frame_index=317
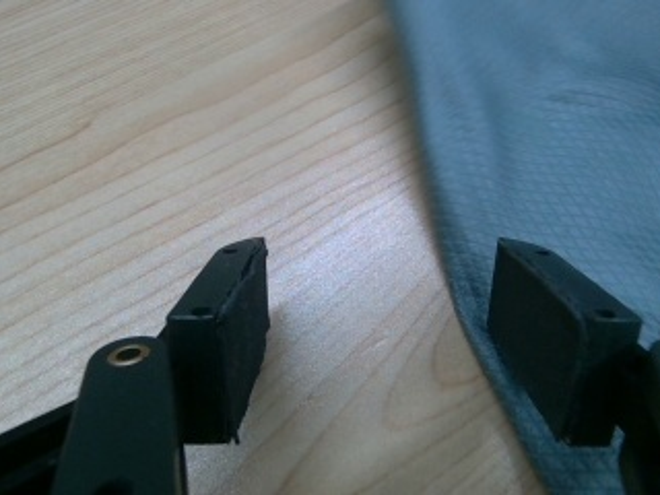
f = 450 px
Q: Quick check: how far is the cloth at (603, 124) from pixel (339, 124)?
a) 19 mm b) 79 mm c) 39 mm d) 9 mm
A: b)
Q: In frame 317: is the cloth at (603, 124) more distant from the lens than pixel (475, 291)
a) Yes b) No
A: a)
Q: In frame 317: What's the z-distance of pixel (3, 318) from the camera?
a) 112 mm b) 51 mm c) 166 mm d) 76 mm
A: a)
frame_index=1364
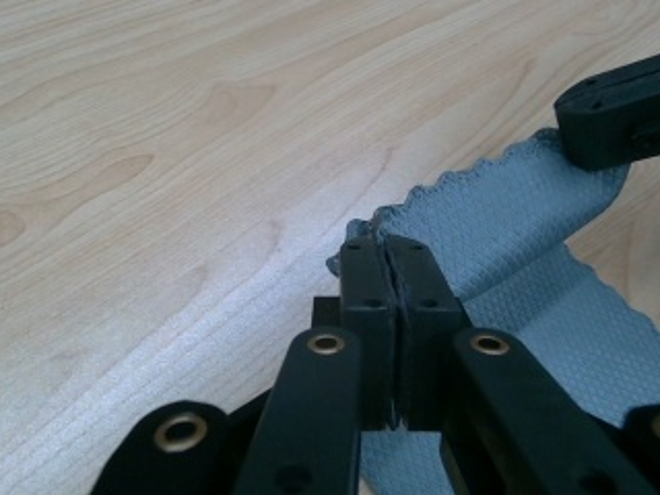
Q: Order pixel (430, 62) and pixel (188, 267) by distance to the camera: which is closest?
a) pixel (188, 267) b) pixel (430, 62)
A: a)
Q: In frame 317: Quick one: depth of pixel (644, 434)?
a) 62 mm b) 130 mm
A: a)
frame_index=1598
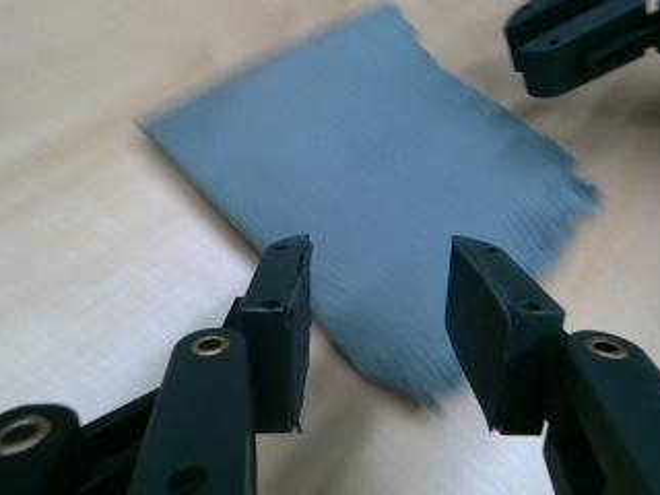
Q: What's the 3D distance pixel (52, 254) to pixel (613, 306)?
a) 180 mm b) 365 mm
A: a)
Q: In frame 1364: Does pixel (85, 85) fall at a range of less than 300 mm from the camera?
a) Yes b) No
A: a)
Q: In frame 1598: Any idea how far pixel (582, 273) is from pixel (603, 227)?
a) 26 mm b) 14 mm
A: a)
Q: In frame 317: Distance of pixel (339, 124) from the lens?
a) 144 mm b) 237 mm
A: a)
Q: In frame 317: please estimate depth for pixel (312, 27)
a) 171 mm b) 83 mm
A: a)
